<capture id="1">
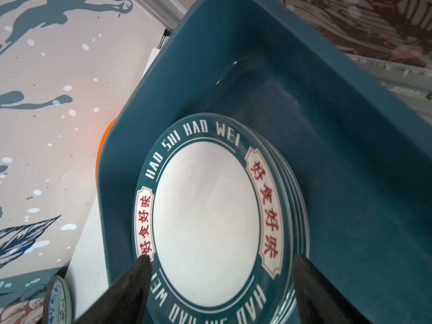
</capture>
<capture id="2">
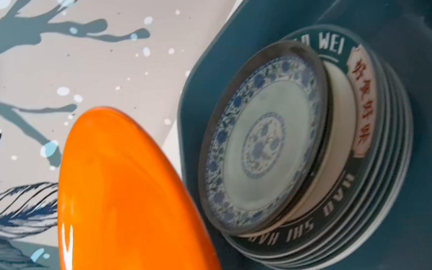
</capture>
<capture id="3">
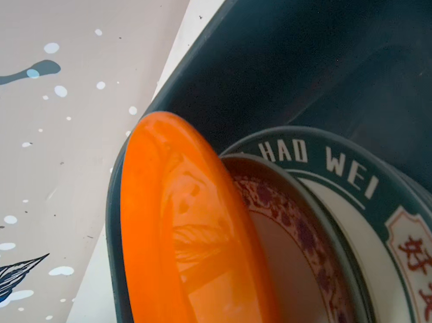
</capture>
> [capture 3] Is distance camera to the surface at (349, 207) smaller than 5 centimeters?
No.
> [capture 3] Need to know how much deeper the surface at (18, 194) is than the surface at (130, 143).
21.9 centimeters.
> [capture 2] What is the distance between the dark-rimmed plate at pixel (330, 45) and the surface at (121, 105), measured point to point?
35.2 centimeters.
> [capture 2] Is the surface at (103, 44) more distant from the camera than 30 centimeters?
Yes.
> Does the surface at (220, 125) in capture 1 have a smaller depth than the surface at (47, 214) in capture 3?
Yes.
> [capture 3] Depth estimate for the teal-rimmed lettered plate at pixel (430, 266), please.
8.4 centimeters.
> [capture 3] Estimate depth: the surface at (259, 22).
15.1 centimeters.
